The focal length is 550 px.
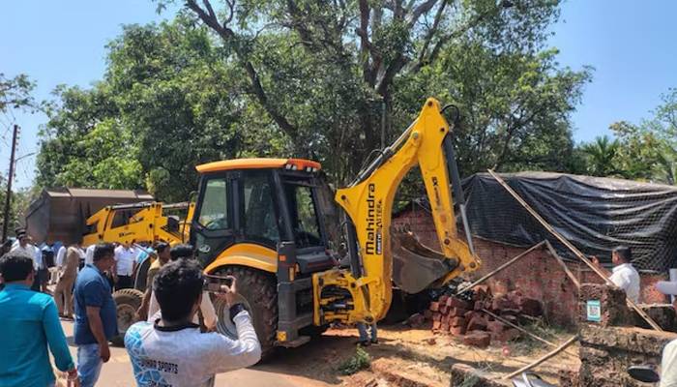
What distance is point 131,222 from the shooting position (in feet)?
37.8

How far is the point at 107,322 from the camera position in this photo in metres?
4.47

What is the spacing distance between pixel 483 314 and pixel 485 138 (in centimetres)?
905

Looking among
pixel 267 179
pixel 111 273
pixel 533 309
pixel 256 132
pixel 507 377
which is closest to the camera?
pixel 507 377

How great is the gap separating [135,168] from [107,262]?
1781 cm

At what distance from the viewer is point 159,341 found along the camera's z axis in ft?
8.13

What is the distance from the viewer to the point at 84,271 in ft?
14.6

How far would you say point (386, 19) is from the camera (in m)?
13.5

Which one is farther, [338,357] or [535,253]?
[535,253]

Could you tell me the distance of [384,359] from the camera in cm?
731

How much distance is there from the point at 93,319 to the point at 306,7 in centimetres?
1011

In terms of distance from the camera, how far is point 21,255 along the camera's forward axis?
143 inches

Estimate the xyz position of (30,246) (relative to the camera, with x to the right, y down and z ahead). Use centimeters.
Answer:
(-588, 101, 1049)

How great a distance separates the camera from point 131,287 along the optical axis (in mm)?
11164

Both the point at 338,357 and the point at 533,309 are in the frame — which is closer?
the point at 338,357

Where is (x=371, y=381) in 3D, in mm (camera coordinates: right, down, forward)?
(410, 2312, 6758)

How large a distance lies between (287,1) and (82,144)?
665 inches

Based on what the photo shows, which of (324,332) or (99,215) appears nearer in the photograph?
(324,332)

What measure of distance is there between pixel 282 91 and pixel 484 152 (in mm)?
7225

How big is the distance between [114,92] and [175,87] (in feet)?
28.4

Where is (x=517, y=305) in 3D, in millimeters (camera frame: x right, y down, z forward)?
(2970, 1849, 9102)

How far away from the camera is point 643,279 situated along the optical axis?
8305 mm

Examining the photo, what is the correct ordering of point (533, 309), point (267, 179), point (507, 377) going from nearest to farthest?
1. point (507, 377)
2. point (267, 179)
3. point (533, 309)
